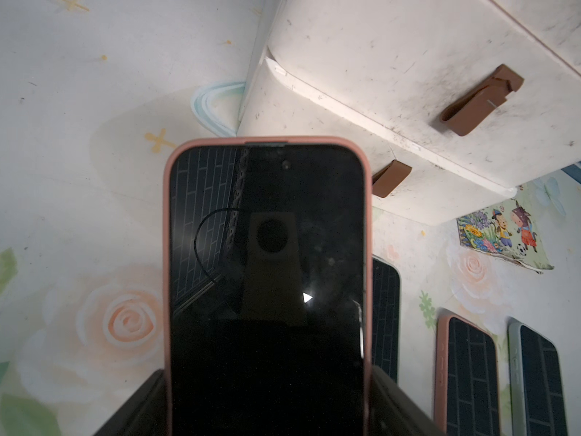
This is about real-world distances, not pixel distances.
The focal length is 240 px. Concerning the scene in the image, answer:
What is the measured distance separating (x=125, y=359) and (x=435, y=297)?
296mm

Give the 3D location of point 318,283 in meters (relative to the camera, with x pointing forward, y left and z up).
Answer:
(0.083, -0.009, -0.021)

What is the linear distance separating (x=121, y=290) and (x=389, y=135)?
0.219m

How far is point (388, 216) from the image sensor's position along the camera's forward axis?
0.288 metres

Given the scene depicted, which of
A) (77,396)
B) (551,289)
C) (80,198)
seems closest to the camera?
(77,396)

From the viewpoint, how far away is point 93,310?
0.139 meters

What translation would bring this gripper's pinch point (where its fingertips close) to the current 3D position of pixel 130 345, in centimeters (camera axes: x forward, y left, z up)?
(5.0, 9.2, -2.0)

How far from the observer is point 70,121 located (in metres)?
0.170

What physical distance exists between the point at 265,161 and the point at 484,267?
37.2 centimetres

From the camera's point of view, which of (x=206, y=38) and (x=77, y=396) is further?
(x=206, y=38)

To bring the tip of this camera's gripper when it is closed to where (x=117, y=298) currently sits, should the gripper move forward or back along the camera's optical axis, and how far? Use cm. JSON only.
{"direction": "forward", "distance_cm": 5.5}

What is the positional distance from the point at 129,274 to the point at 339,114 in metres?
0.180

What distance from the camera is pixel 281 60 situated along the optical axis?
16.5 cm

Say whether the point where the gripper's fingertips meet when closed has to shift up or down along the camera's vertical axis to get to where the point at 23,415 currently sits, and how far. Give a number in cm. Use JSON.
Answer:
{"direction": "down", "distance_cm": 4.2}

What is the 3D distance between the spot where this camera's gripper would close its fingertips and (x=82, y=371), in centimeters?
12.2

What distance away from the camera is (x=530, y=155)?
0.214m

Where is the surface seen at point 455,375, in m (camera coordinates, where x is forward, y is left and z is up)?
(0.244, -0.157, -0.143)

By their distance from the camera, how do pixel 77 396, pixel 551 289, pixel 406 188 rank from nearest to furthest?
pixel 77 396, pixel 406 188, pixel 551 289

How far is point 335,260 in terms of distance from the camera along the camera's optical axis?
84 mm

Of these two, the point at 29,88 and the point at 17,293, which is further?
the point at 29,88

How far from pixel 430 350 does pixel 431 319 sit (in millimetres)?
29

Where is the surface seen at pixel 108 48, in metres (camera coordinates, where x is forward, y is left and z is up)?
(0.204, 0.158, 0.136)

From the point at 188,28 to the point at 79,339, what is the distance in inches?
10.89

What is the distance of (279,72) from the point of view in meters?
0.168

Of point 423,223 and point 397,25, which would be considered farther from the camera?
point 423,223

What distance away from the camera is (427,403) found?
230 millimetres

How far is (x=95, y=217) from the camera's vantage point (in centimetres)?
15.6
